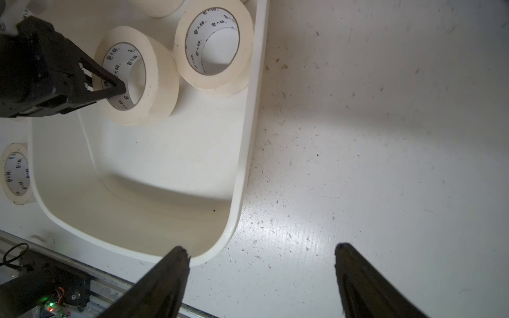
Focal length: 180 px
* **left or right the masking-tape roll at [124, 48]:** left
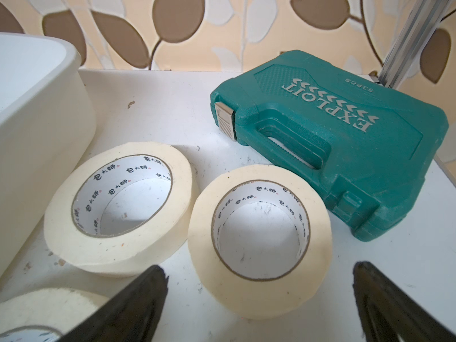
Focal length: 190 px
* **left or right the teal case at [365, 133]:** right
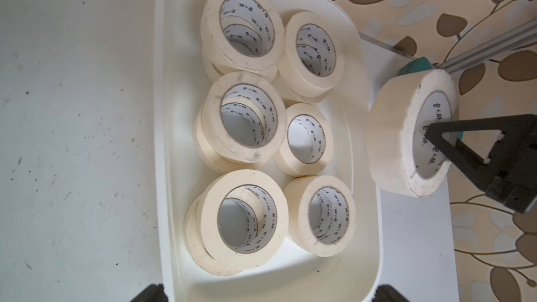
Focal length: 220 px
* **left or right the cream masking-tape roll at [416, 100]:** right
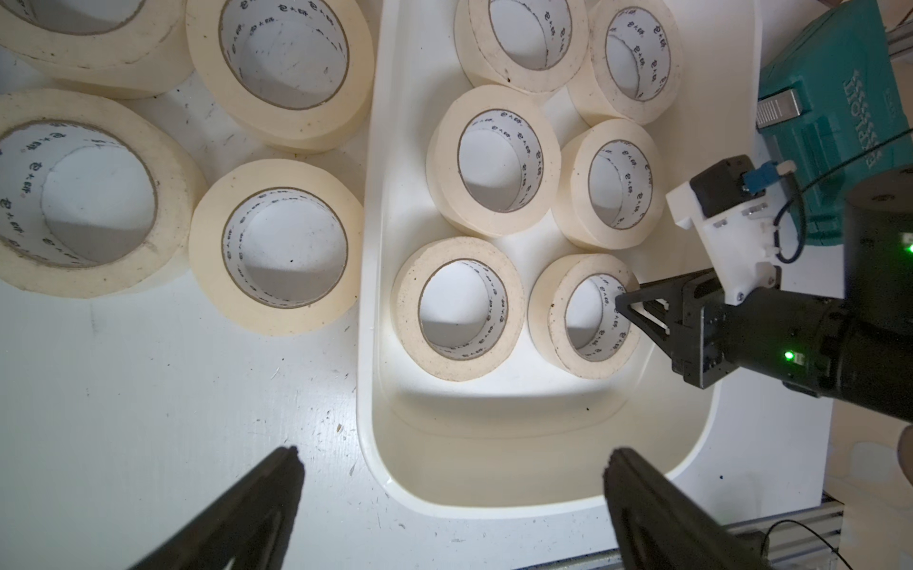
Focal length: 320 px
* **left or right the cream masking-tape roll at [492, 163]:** right
